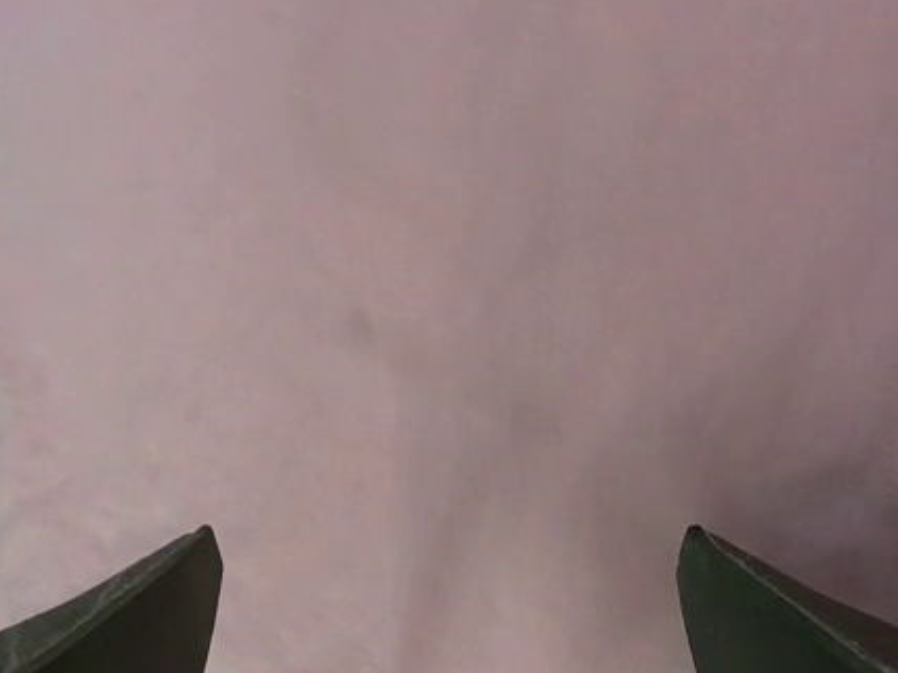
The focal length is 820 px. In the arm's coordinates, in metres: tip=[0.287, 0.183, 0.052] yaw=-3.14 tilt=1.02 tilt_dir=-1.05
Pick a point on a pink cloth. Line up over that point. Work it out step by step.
Pink cloth: at (454, 269)
Going straight down, the gripper lands at: (561, 529)
Error right in the image ≈ -0.028 m
Error up in the image ≈ 0.059 m
Image right, in the arm's axes = (cos(yaw), sin(yaw)) = (cos(-3.14), sin(-3.14)) = (-1.000, -0.002)
Image up, in the arm's axes = (-sin(yaw), cos(yaw)) = (0.002, -1.000)
Move = error right × image right + error up × image up = -0.028 × (-1.000, -0.002) + 0.059 × (0.002, -1.000) = (0.028, -0.059) m
Target = tip + move = (0.287, 0.183) + (0.028, -0.059) = (0.315, 0.124) m
Distance to move = √(0.028² + (-0.059)²) = 0.065 m
Lined up already (within 0.02 m)? 0.065 ≥ 0.02, so no
